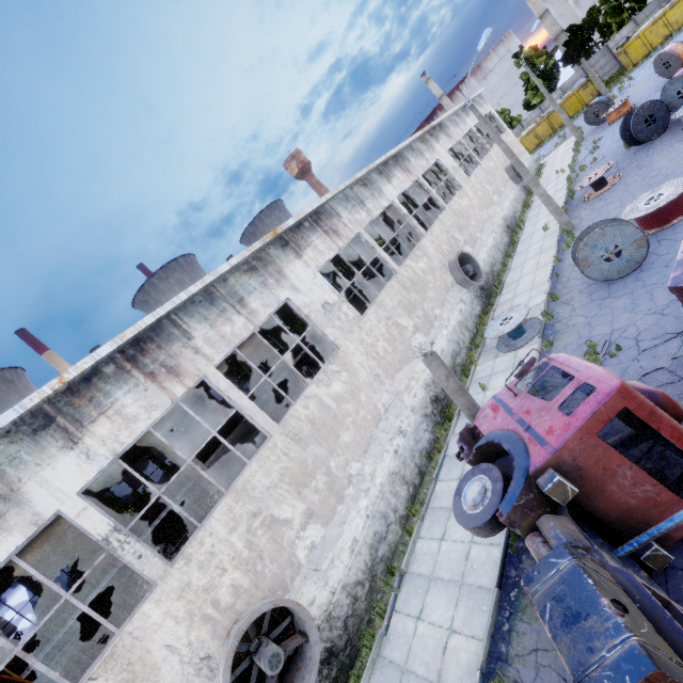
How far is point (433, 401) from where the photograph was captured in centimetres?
1416

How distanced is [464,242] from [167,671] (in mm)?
21945

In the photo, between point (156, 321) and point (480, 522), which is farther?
point (156, 321)

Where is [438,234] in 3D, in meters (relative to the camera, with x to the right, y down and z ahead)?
(5.53, -6.14, 19.56)

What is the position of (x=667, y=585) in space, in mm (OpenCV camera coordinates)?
(5366, 4014, 5621)

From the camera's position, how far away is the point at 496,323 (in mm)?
15102

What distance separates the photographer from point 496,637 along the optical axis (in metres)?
6.90

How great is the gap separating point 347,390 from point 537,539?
24.6 feet

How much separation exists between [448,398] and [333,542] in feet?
25.2

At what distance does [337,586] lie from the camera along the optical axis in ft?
30.7

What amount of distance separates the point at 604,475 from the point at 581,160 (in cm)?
3098

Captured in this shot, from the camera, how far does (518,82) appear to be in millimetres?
71812

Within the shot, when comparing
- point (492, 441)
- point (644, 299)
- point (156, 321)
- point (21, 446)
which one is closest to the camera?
point (492, 441)

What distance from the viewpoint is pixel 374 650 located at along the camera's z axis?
8.58 m

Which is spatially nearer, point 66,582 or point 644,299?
point 644,299

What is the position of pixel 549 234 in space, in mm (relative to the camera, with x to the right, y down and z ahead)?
(12612, -6517, 20750)

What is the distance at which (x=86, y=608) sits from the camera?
22.3ft

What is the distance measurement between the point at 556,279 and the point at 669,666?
15795 mm

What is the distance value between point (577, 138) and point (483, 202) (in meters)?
15.5

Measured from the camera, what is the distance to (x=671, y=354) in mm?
8602

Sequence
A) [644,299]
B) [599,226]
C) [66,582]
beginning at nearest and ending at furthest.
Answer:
[644,299] → [599,226] → [66,582]

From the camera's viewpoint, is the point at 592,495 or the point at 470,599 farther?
the point at 470,599

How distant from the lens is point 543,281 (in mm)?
16750
